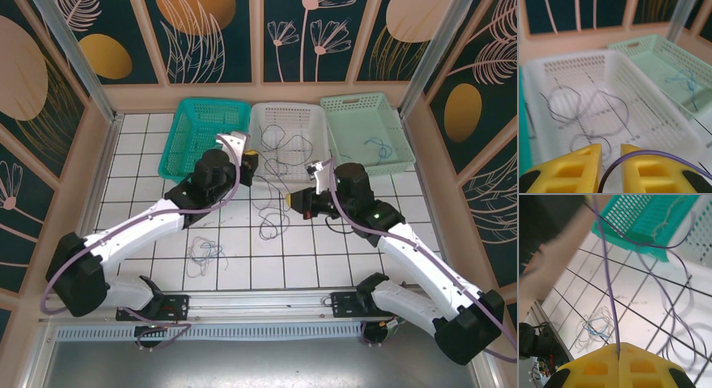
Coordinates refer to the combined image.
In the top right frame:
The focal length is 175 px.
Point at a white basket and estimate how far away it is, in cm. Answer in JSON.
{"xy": [570, 58], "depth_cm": 44.4}
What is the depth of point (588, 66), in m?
0.482
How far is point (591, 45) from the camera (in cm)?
59.3
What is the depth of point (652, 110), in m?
0.403
